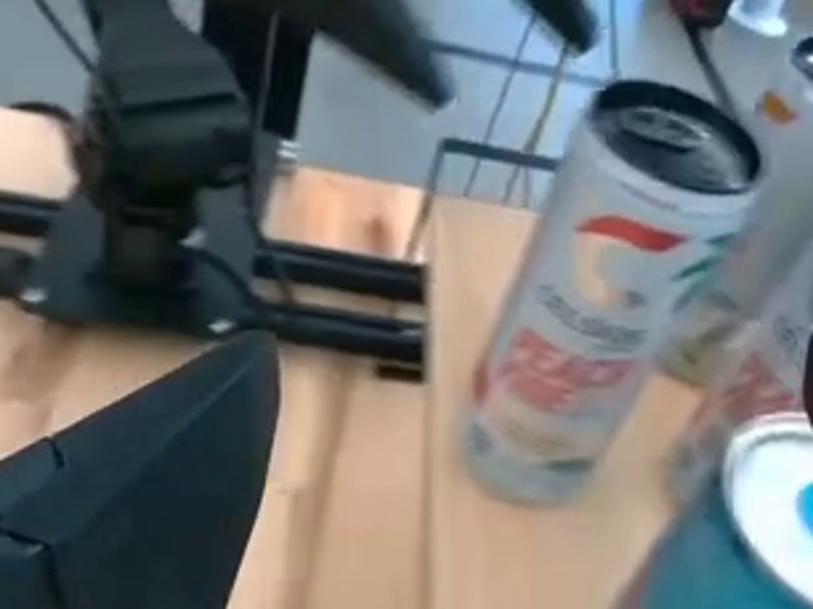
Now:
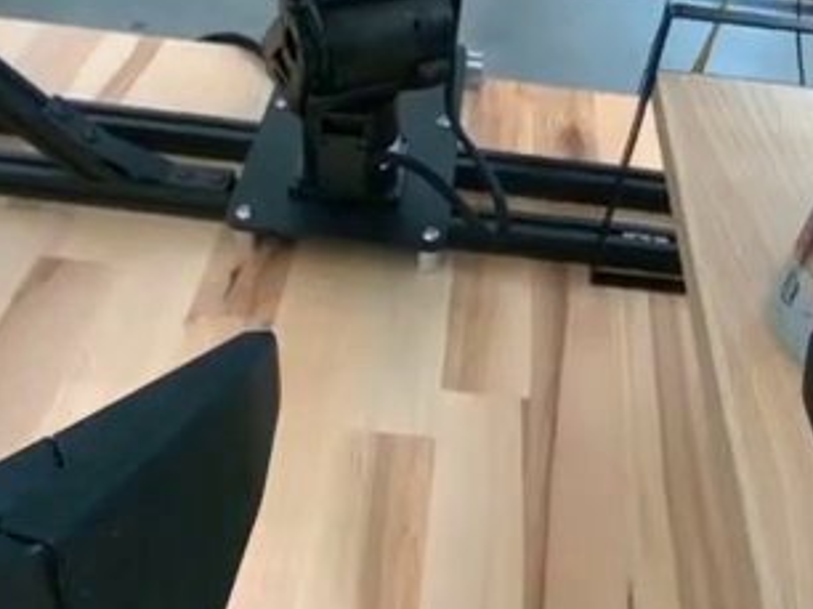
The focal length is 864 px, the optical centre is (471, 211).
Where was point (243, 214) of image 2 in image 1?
[33, 297]
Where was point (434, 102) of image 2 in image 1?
[234, 199]
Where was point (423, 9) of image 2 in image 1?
[223, 117]
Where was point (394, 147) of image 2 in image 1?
[191, 240]
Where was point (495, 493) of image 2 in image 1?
[254, 584]
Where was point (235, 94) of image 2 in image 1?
[40, 169]
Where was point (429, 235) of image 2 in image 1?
[217, 326]
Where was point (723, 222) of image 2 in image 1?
[466, 344]
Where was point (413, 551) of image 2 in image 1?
out of view
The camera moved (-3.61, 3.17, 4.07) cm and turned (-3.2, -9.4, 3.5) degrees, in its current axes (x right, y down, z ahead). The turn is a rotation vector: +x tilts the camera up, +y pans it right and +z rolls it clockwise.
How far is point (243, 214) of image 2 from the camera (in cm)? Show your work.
Same point in image 1: (33, 297)
Lens distortion: small
Without the rotation = (33, 297) rotated by (3.2, 9.4, -3.5) degrees = (204, 265)
Parallax in y = 265 - 214 = 51 px
Pixels from centre = 265 - 211 = 54 px
Depth = (focal length · move down - pixels from centre · move ahead) / parallax = (864 · 3.17 - 54 · 4.07) / 51 = (2738.88 - 219.78) / 51 = 2519.1 / 51 = 49.4 cm
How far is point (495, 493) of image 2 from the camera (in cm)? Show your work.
Same point in image 1: (254, 584)
Lens distortion: small
Without the rotation = (254, 584) rotated by (3.2, 9.4, -3.5) degrees = (423, 527)
Parallax in x = 423 - 495 = -72 px
Pixels from centre = 423 - 471 = -48 px
Depth = (focal length · move right - pixels from centre · move ahead) / parallax = (864 · (-3.61) - (-48) · 4.07) / (-72) = (-3119.04 - (-195.36)) / (-72) = -2923.68 / (-72) = 40.6 cm
